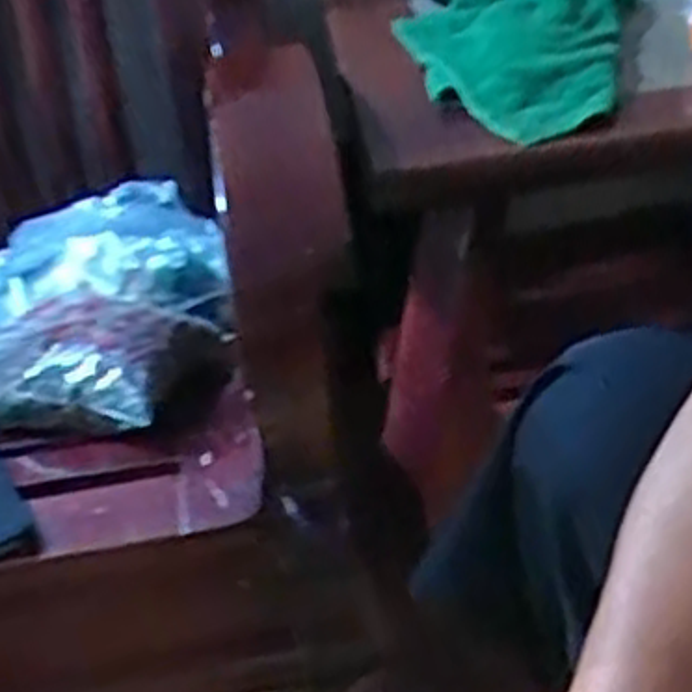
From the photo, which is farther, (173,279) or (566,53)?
(173,279)

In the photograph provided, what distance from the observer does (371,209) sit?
0.745 m

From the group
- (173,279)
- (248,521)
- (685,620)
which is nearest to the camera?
(685,620)

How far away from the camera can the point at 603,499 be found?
533 mm

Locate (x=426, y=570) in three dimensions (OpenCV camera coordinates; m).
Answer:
(0.041, 0.115, 0.604)

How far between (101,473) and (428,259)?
0.261 metres

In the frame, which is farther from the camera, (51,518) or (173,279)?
(173,279)

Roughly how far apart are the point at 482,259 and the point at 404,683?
0.327 meters

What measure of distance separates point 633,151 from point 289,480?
329mm

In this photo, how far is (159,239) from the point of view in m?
1.003

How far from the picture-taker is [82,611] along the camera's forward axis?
80.9cm

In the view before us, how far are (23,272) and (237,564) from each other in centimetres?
38.5

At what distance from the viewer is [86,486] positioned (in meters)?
0.805

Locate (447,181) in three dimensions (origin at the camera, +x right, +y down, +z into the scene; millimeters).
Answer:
(65, -104, 759)

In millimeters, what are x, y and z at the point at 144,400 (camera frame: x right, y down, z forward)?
(-134, 38, 820)

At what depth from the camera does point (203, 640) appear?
0.826 meters

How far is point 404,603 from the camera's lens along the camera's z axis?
850 mm

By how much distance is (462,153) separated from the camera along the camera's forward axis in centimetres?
74.3

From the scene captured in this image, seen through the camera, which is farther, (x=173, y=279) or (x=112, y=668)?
(x=173, y=279)

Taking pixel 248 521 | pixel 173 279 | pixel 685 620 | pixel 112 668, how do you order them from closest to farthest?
pixel 685 620 < pixel 248 521 < pixel 112 668 < pixel 173 279

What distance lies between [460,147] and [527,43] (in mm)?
127

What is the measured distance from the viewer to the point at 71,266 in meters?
1.025

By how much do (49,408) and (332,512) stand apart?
0.212m
